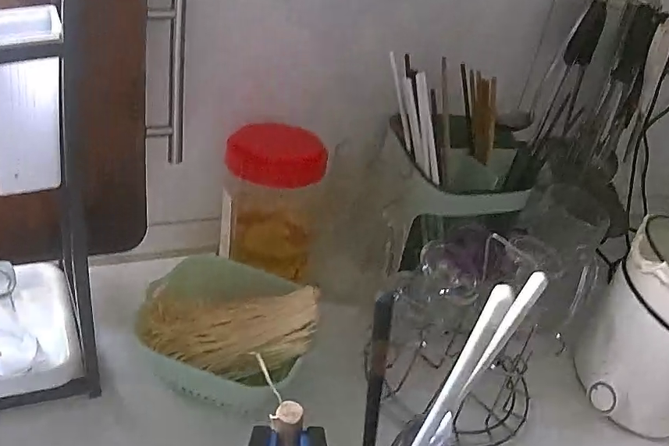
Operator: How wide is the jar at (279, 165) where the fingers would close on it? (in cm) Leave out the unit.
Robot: 8.5
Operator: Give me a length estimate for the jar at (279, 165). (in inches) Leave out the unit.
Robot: 5.3
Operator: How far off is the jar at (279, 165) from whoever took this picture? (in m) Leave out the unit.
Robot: 0.492
